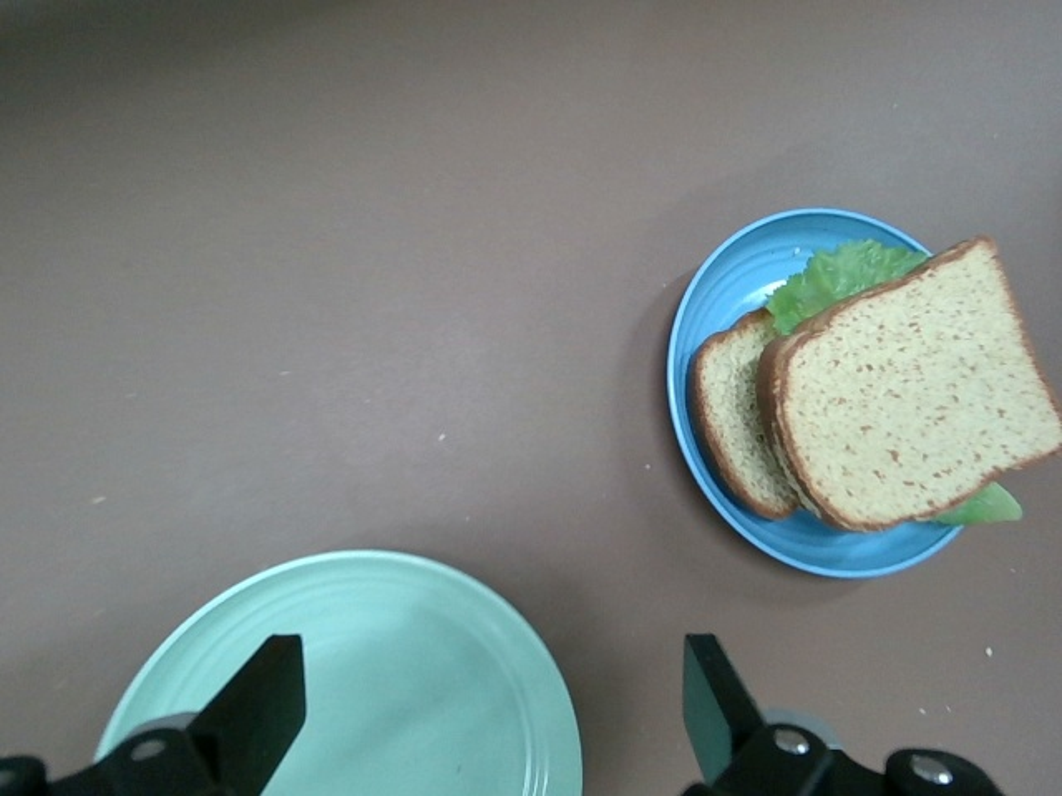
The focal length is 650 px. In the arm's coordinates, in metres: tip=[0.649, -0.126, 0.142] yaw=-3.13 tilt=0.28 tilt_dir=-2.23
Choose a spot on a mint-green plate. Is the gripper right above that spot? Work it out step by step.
Mint-green plate: at (437, 695)
Spot straight below the gripper: (465, 579)
Offset right in the picture ~ -0.013 m
Offset up in the picture ~ -0.053 m
Picture right, in the arm's axes = (cos(yaw), sin(yaw)) = (cos(-3.13), sin(-3.13)) = (-1.000, -0.012)
Picture up, in the arm's axes = (-sin(yaw), cos(yaw)) = (0.012, -1.000)
Move = offset right * picture right + offset up * picture up = -0.013 * (-1.000, -0.012) + (-0.053) * (0.012, -1.000) = (0.012, 0.053) m
Goal = tip + move = (0.649, -0.126) + (0.012, 0.053) = (0.661, -0.073) m
Distance to move = sqrt(0.012**2 + 0.053**2) = 0.054 m
Lined up (within 0.02 m)? 0.054 >= 0.02, so no
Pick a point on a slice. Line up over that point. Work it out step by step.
Slice: at (905, 397)
Spot straight below the gripper: (465, 579)
Offset right in the picture ~ 0.206 m
Offset up in the picture ~ 0.080 m
Picture right, in the arm's axes = (cos(yaw), sin(yaw)) = (cos(-3.13), sin(-3.13)) = (-1.000, -0.012)
Picture up, in the arm's axes = (-sin(yaw), cos(yaw)) = (0.012, -1.000)
Move = offset right * picture right + offset up * picture up = 0.206 * (-1.000, -0.012) + 0.080 * (0.012, -1.000) = (-0.205, -0.082) m
Goal = tip + move = (0.649, -0.126) + (-0.205, -0.082) = (0.444, -0.208) m
Distance to move = sqrt((-0.205)**2 + (-0.082)**2) = 0.221 m
Lined up before moving (within 0.02 m)? 0.221 >= 0.02, so no
